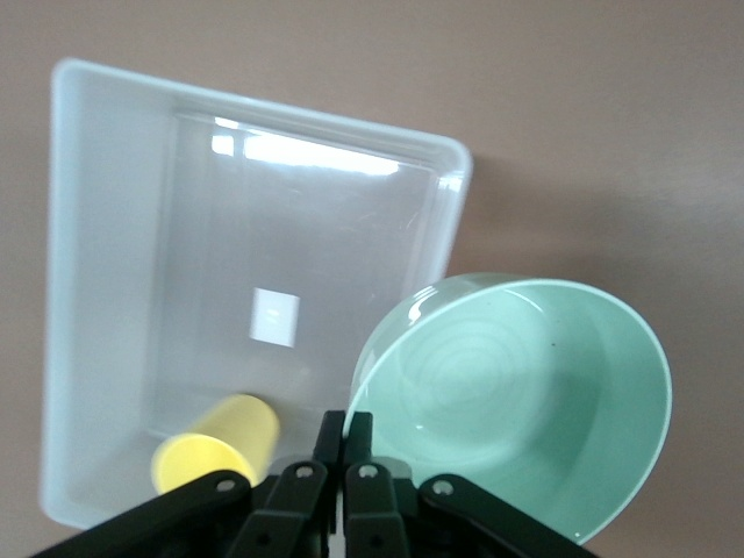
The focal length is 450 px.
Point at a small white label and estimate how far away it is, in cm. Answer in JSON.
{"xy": [274, 308], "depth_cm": 37.7}
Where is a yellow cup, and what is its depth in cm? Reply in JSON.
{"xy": [234, 438], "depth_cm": 32.4}
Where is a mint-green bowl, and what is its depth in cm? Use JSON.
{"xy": [523, 386], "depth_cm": 20.6}
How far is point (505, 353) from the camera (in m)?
0.202
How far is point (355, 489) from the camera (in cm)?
10.9
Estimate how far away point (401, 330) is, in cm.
14.4
